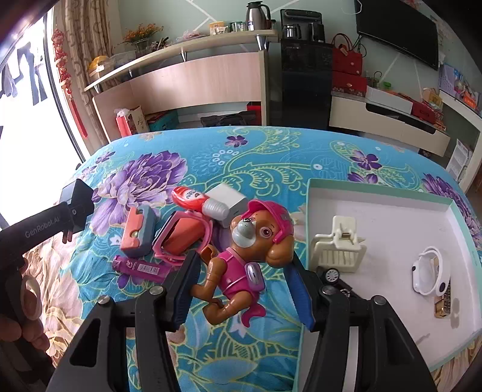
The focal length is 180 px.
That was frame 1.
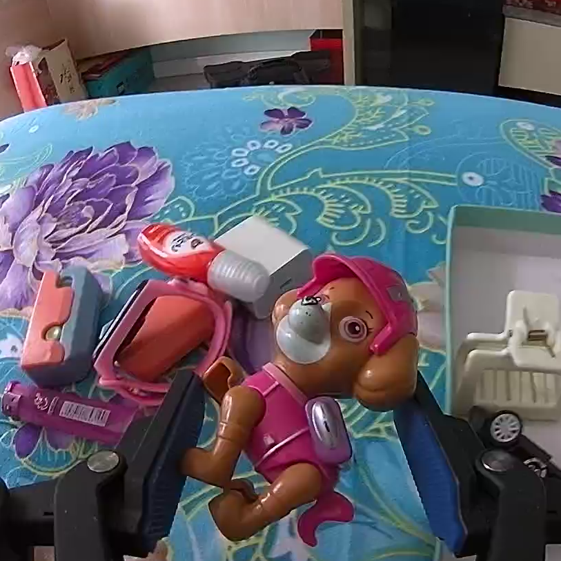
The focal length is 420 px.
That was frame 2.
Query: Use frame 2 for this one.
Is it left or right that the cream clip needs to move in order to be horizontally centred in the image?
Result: Left
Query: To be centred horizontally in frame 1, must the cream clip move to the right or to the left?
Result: Left
